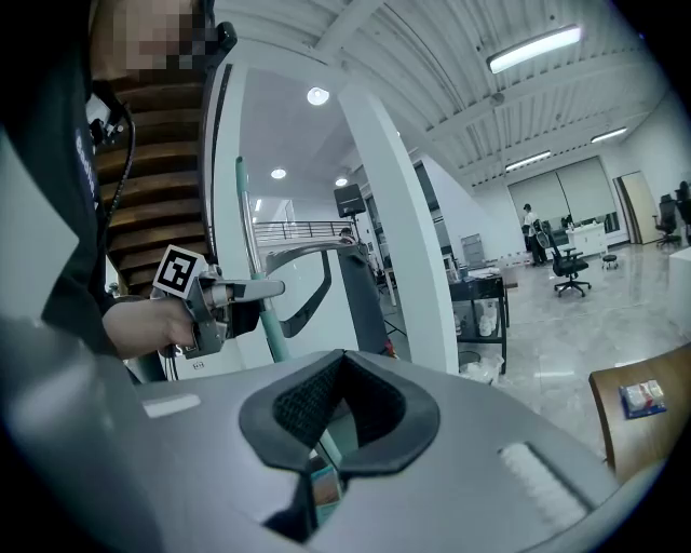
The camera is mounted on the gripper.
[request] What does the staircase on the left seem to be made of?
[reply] It looks like it is made of wood.
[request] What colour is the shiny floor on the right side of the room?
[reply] Light grey
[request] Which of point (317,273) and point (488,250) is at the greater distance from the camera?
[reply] Point (488,250).
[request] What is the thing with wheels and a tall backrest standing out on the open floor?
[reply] It is an office chair.
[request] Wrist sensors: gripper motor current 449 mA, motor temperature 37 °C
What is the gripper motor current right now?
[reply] 449 mA
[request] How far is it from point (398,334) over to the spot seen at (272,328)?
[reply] ~6.5 ft.
